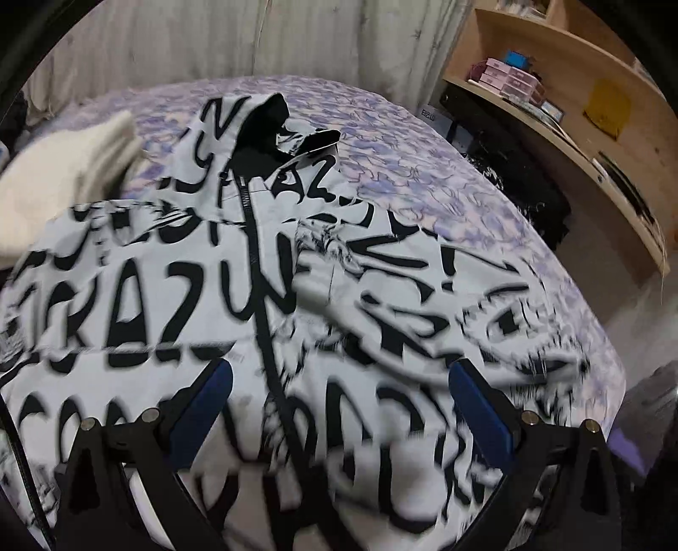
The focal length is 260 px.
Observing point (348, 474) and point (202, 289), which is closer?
point (348, 474)

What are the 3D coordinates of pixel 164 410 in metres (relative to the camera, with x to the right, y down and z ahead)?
(-0.057, 0.040, 0.065)

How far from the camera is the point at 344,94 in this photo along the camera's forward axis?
2.523 ft

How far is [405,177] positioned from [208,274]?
398mm

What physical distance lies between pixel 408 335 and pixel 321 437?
0.12 metres

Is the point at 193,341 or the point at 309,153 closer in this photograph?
the point at 193,341

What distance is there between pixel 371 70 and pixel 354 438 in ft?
4.59

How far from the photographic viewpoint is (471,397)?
84 mm

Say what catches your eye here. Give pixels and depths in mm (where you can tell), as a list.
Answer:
- pale curtain (254,38)
- white jacket (169,305): 199 mm
- folded cream garment (63,169)
- purple floral cover (423,169): 513 mm
- dark bag (516,178): 752 mm
- black-lined hood (263,123): 339 mm

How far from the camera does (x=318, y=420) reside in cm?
15.9

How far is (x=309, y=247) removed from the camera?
0.27 meters

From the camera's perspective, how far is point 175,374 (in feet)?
0.56

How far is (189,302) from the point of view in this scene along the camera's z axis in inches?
8.17

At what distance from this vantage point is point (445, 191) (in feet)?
1.55

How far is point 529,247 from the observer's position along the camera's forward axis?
17.37 inches

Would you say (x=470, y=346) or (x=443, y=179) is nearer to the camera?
(x=470, y=346)

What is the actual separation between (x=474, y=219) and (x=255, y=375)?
452 millimetres

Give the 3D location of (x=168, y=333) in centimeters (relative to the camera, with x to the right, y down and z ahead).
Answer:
(-14.4, 3.9, 18.5)
